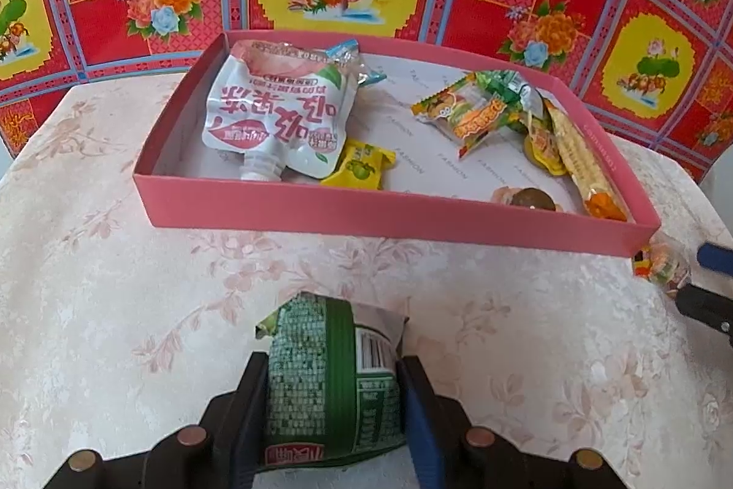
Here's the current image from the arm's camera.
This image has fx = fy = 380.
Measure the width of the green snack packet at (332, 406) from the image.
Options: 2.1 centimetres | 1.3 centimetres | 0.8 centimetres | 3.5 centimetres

3.5 centimetres

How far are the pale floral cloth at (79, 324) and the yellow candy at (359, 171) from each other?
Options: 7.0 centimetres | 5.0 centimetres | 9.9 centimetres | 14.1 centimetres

14.1 centimetres

